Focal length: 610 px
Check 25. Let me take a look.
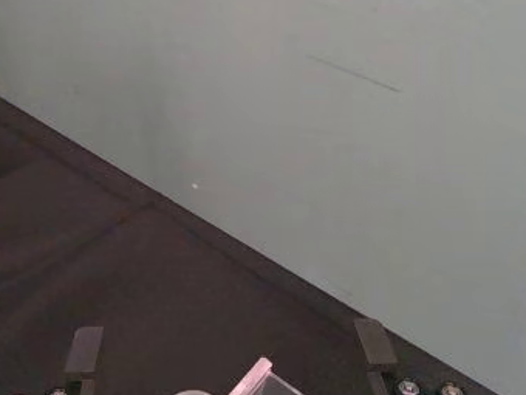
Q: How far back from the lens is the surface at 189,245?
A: About 38.4 centimetres.
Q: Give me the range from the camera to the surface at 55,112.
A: About 101.8 centimetres.
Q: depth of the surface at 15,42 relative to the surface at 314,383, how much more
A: About 66.3 centimetres.
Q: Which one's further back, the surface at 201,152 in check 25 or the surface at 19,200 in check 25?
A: The surface at 201,152 in check 25.
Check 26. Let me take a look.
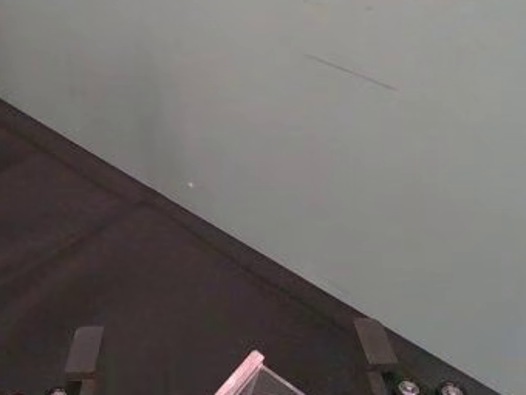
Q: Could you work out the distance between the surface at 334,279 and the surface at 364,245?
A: About 8.0 centimetres.
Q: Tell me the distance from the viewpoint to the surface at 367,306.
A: About 85.7 centimetres.
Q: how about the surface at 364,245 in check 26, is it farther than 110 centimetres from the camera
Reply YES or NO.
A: NO.
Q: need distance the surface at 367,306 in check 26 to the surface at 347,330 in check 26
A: About 51.3 centimetres.
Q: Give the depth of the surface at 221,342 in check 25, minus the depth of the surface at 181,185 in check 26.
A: -60.3 centimetres.
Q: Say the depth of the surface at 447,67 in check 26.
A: About 64.7 centimetres.
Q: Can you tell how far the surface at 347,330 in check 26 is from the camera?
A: About 35.7 centimetres.
